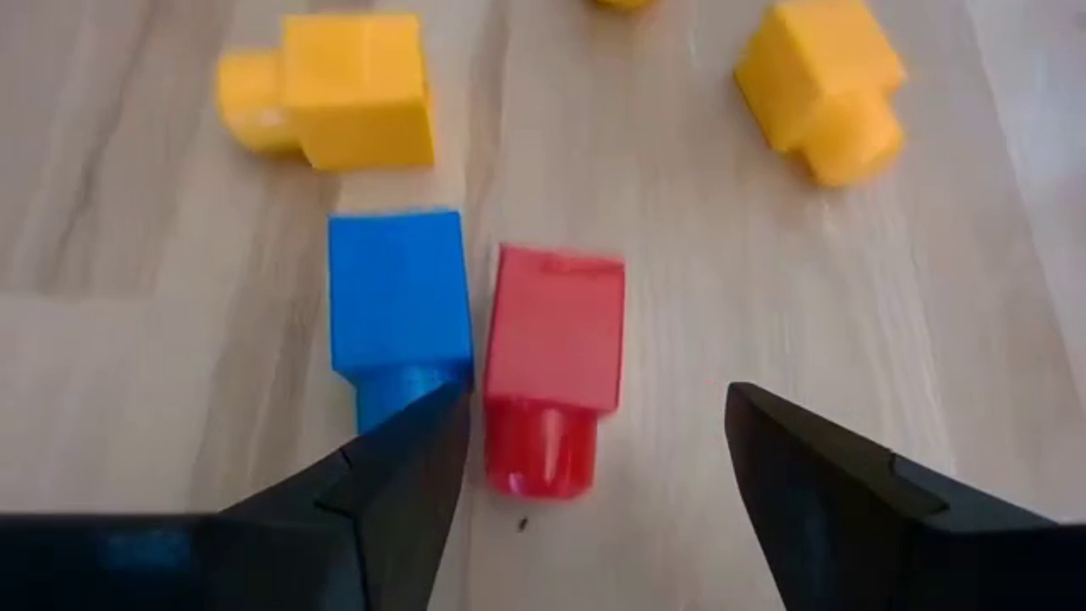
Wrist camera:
Depth check: which is nearer the camera, the yellow block at [341, 82] or the red block at [552, 381]? Reply in plain English.
Answer:
I'd say the red block.
Hey, how wide's the red block at [552, 381]? Reply in plain English.
Answer:
That'd be about 28 mm.
What is the true length of the red block at [552, 381], not its size in pixels? Reply in plain English.
Answer:
About 54 mm.
How far is the red block at [552, 381] away from the yellow block at [341, 82]? Reply in plain English.
Answer:
Estimated: 98 mm.
